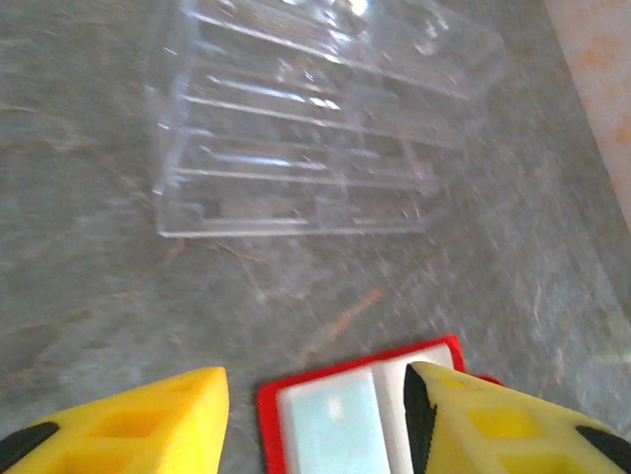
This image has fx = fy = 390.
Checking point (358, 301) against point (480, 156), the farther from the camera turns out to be point (480, 156).
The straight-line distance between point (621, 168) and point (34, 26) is 755 millimeters.
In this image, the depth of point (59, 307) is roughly 162 millimeters.
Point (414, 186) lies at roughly 318 millimeters from the camera.
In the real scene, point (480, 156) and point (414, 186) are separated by 122 millimeters, point to point.
